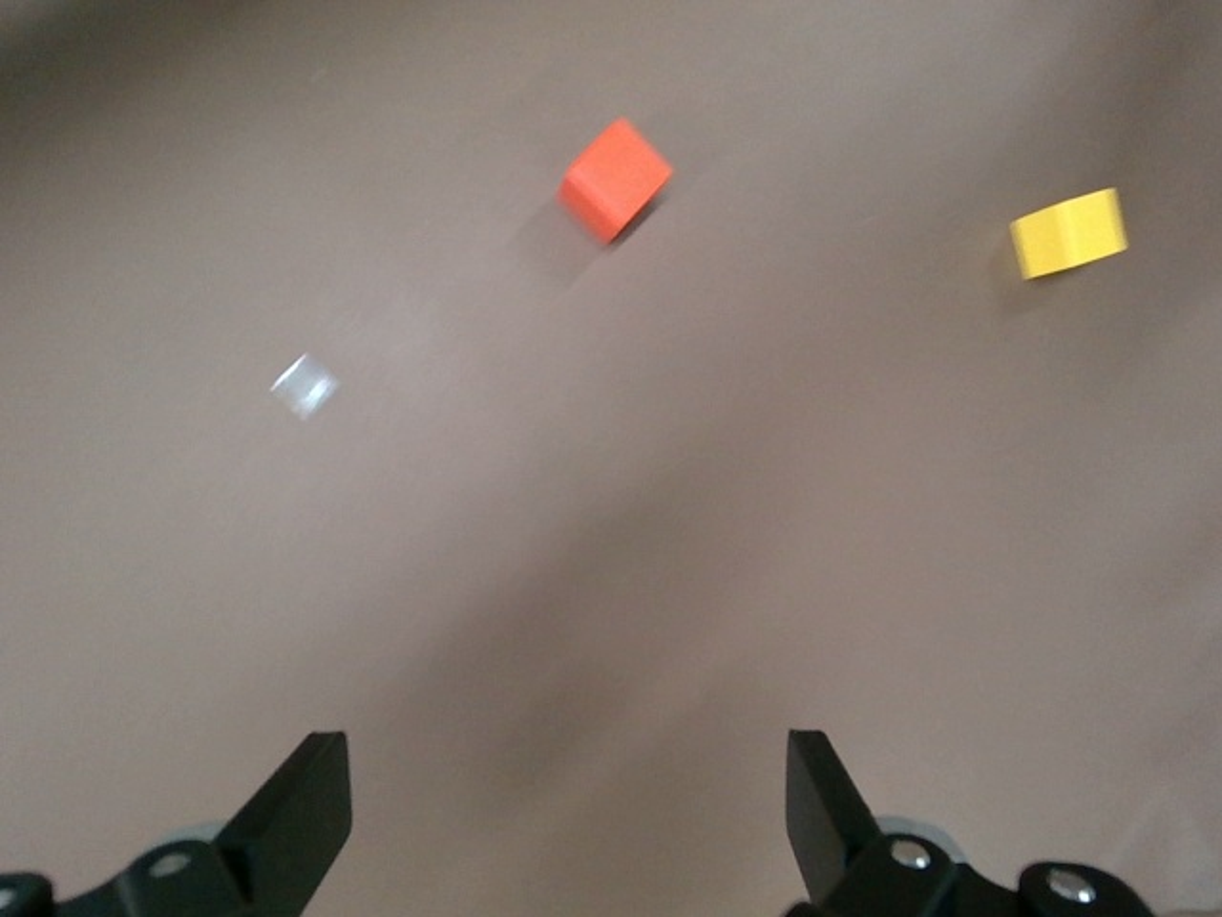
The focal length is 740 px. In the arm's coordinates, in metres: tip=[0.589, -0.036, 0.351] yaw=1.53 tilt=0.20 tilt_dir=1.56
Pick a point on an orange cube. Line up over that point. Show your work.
Orange cube: pixel (617, 176)
Spot straight below the gripper: (500, 517)
Offset right in the image ≈ 0.080 m
Offset up in the image ≈ 0.222 m
Image right, in the arm's axes = (cos(yaw), sin(yaw)) = (cos(1.53), sin(1.53)) = (0.041, 0.999)
Image up, in the arm's axes = (-sin(yaw), cos(yaw)) = (-0.999, 0.041)
Move = offset right × image right + offset up × image up = 0.080 × (0.041, 0.999) + 0.222 × (-0.999, 0.041) = (-0.218, 0.089) m
Target = tip + move = (0.589, -0.036) + (-0.218, 0.089) = (0.371, 0.053) m
Length of the move = √((-0.218)² + 0.089²) = 0.235 m
Lined up before the move (within 0.02 m)? 0.235 ≥ 0.02, so no
